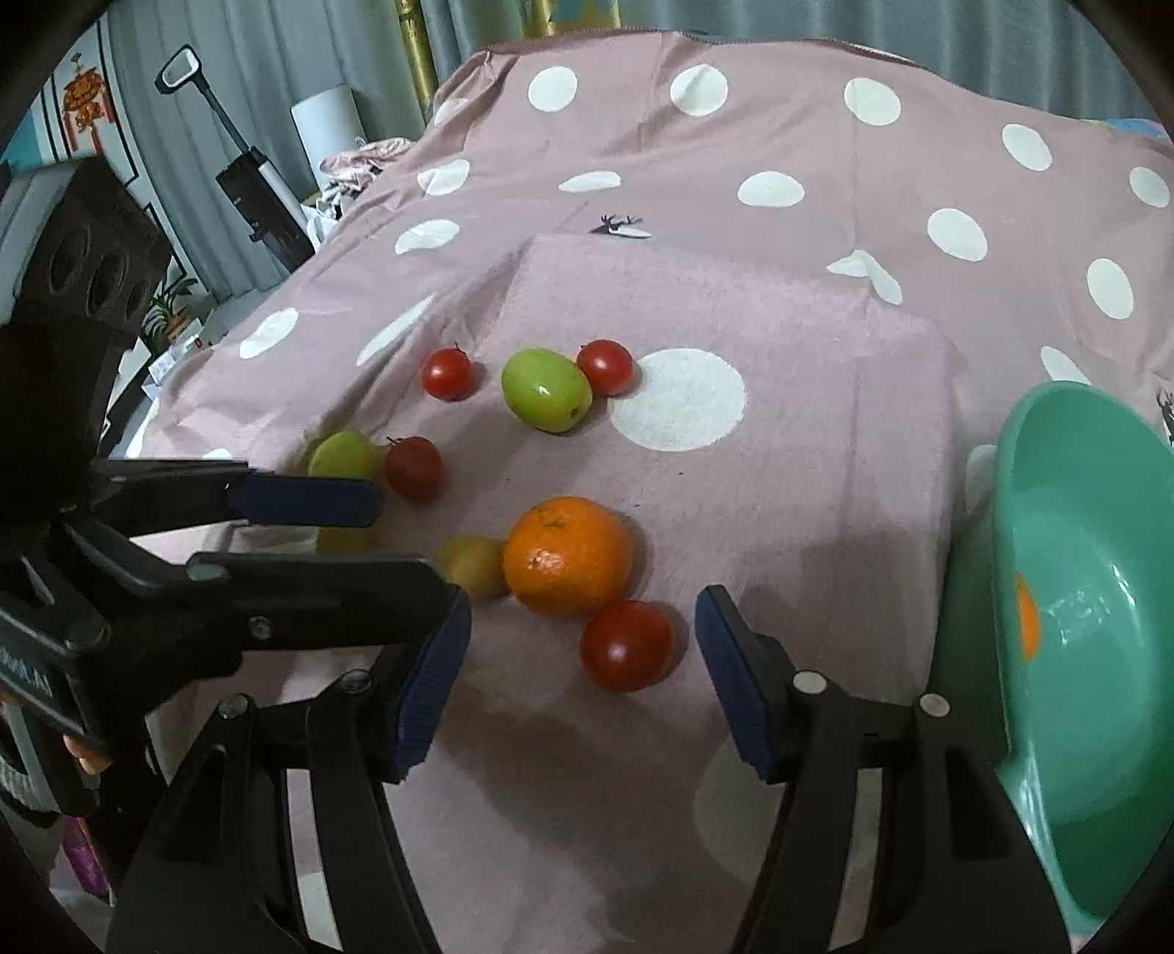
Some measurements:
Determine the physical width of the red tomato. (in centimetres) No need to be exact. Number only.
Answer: 3
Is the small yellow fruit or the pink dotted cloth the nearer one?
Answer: small yellow fruit
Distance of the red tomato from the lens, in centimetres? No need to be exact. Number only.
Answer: 13
